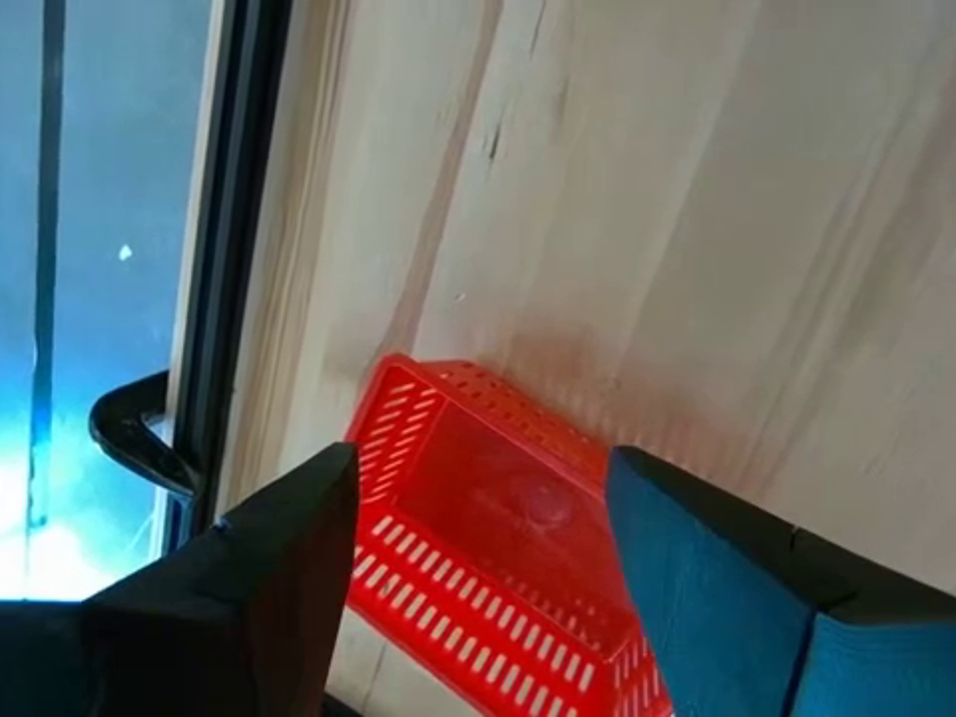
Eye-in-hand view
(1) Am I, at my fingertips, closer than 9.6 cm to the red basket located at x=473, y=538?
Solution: No
